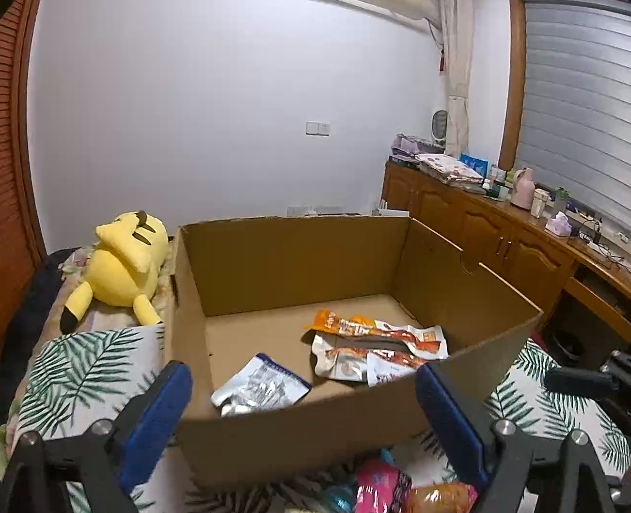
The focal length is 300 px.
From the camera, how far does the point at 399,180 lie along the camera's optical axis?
2080 mm

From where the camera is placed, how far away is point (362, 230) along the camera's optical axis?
0.377m

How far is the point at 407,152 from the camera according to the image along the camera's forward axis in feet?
6.459

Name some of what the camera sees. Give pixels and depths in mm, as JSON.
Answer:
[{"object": "open cardboard box", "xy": [307, 426], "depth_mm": 137}, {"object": "yellow plush toy", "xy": [126, 264], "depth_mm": 674}, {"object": "silver-and-blue packet", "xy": [261, 385], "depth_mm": 250}]

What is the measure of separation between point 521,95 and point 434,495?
2152 mm

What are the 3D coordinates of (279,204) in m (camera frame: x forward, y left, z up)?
(2.048, 0.246, 0.361)

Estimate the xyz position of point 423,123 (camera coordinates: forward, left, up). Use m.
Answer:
(2.142, -0.879, 1.094)

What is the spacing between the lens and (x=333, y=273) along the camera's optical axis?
0.390m

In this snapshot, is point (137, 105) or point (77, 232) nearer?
point (137, 105)

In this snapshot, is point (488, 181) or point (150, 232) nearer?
point (150, 232)

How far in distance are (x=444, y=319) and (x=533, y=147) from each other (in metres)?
1.817

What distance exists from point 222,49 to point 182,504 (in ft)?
6.463

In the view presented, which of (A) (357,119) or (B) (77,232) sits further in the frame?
(A) (357,119)

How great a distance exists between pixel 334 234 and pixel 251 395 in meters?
0.212

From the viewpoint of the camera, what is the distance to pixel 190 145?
1625 millimetres

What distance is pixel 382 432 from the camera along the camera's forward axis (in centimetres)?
18.3

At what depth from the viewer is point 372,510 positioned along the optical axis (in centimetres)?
14.3

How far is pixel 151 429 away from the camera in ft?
0.224
